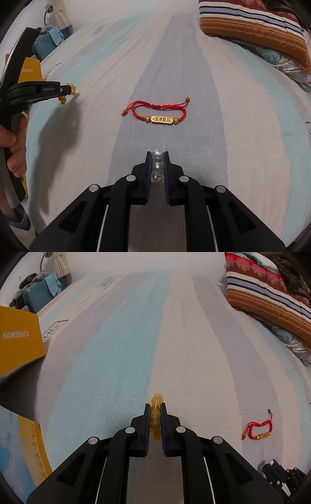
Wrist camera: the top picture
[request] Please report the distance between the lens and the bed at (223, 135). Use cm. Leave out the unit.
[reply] 14.9
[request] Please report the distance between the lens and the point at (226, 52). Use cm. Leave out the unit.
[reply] 32.9
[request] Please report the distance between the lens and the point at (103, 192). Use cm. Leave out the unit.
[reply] 6.3
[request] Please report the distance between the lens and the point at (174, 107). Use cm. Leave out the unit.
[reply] 17.0
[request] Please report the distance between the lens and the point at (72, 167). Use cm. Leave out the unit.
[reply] 13.1
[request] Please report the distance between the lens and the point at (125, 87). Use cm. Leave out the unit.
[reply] 20.7
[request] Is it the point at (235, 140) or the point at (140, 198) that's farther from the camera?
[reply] point at (235, 140)
